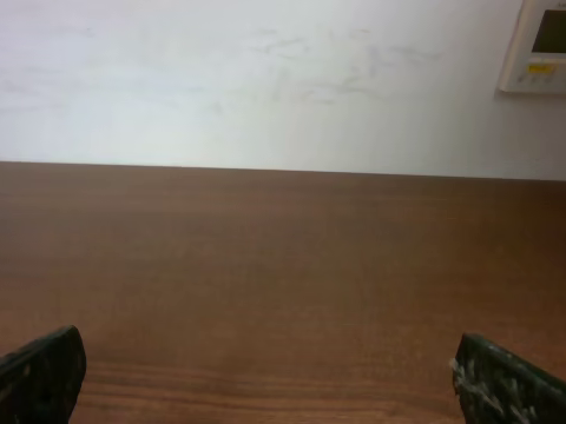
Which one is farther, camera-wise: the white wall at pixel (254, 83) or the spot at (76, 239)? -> The white wall at pixel (254, 83) is more distant.
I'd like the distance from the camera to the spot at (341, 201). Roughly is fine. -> 542 mm or so.
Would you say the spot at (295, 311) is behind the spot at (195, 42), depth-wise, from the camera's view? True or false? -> false
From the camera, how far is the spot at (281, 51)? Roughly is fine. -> The spot at (281, 51) sits about 542 mm away.
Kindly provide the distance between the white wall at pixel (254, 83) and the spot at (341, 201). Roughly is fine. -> My estimate is 217 mm.
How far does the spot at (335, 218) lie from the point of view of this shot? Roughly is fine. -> Looks like 501 mm.
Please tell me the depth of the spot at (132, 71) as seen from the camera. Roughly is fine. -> Its depth is about 550 mm.
